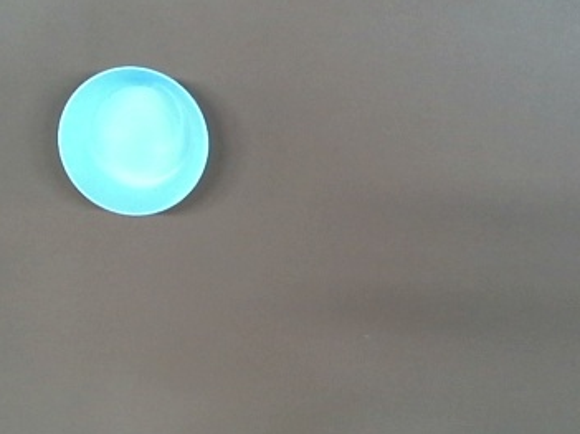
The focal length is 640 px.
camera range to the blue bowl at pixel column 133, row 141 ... 54.5 centimeters
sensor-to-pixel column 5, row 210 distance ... 55.1 centimeters
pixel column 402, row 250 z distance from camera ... 59.8 centimeters
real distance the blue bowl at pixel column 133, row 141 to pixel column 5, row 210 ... 13.2 centimeters
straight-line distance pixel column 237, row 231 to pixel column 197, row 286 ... 6.4 centimeters
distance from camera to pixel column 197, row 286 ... 58.8 centimeters
